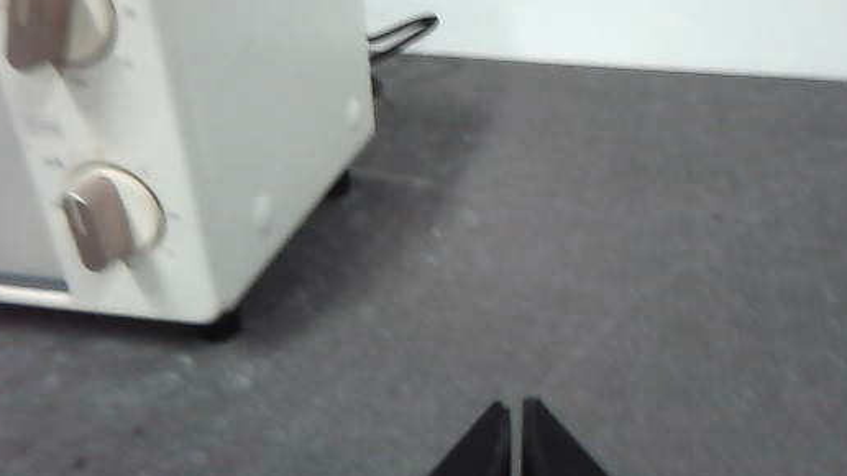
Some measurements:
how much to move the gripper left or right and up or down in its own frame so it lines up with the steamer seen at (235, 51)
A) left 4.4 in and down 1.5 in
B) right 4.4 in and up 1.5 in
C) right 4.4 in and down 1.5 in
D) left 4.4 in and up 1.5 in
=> D
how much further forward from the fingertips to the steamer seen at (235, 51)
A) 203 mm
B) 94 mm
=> A
